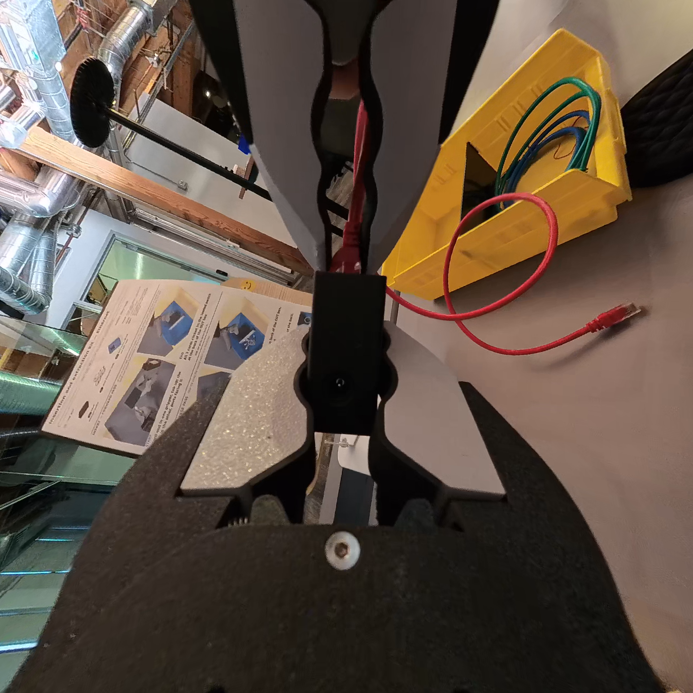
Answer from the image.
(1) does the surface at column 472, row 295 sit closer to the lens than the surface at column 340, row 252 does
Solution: Nope.
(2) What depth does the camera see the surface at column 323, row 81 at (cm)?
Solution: Around 9.7 cm.
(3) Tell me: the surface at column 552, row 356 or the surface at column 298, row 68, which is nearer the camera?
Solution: The surface at column 298, row 68.
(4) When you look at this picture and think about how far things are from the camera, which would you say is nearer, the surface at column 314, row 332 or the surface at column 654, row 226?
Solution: The surface at column 314, row 332.
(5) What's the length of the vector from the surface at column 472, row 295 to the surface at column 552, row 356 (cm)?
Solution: Around 16.1 cm.
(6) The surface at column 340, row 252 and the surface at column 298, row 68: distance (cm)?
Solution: Around 6.0 cm.
